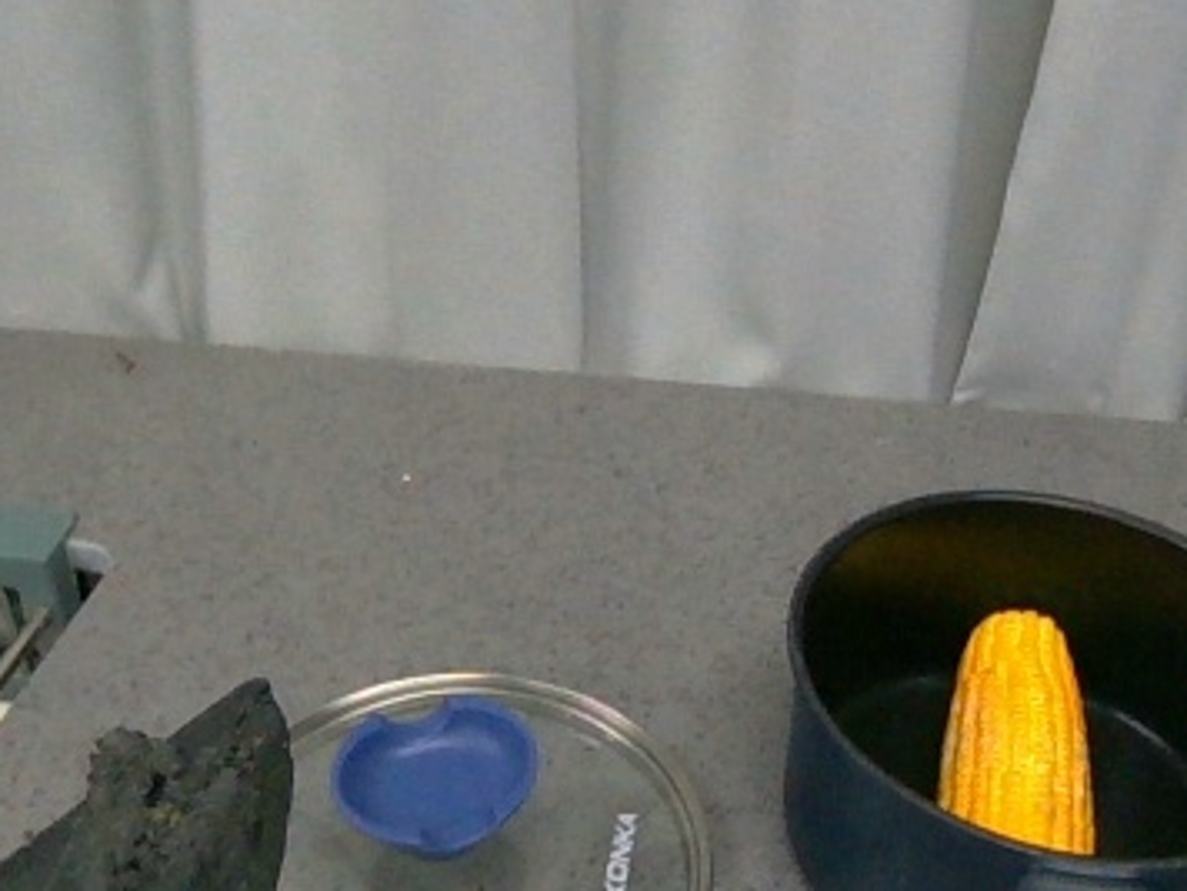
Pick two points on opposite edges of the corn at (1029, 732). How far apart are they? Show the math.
Physical span ≈ 4.3 cm
Opposite edges: (948, 732), (1085, 732)
Apparent span = 1085 - 948 = 137 px
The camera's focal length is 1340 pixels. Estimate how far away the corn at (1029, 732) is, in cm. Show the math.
Distance = focal length * physical span / apparent span = 1340 * 4.3 / 137 = 42.1 cm
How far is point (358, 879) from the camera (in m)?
0.42
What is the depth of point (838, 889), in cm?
40.9
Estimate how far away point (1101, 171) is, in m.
0.62
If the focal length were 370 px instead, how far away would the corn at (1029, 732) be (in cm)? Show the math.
Distance = focal length * physical span / apparent span = 370 * 4.3 / 137 = 11.6 cm
